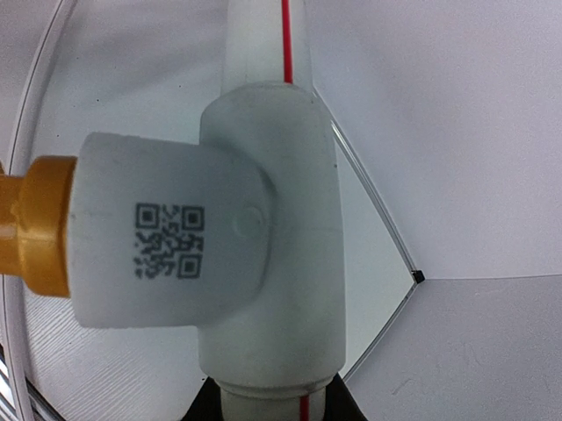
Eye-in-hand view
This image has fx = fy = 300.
The camera depth at the white tee fitting at 255,220 is 2.1in.
The camera depth at the surface at 343,403 is 2.5in.
The camera depth at the surface at 55,134 is 14.1in.
The camera depth at the surface at 190,34 is 19.4in.
The camera depth at the surface at 466,163 is 18.7in.
The camera depth at the surface at 32,53 is 13.5in.
Of the surface at 339,296 and the surface at 382,408, the one with the larger depth is the surface at 382,408.
The 3D distance between the surface at 190,34 and the white tee fitting at 255,220 comes to 22.6in.
